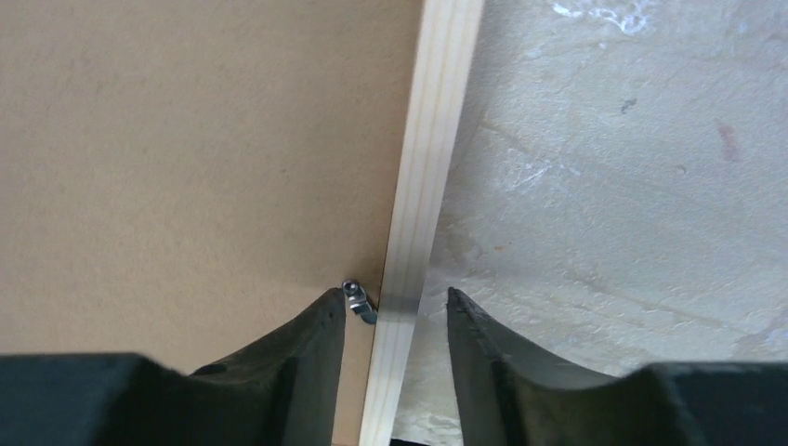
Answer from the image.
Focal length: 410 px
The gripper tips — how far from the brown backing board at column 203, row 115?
About 0.092 m.
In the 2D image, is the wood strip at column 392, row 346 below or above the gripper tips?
The wood strip at column 392, row 346 appears below the gripper tips in the 2D image.
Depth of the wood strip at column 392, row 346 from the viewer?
About 0.170 m from the camera.
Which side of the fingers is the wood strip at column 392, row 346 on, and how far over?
I'd say 0.002 m left.
